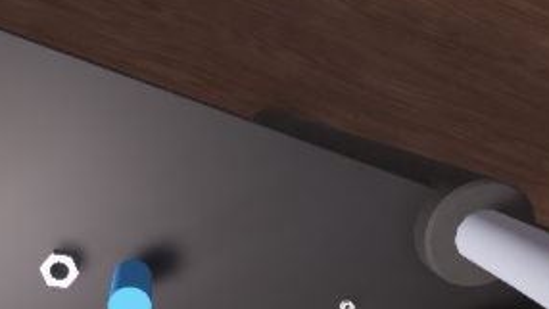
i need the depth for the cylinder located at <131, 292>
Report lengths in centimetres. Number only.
33.9

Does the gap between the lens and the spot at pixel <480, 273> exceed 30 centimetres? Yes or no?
yes

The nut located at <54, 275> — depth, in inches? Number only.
14.6

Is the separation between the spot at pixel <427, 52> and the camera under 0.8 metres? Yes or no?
no

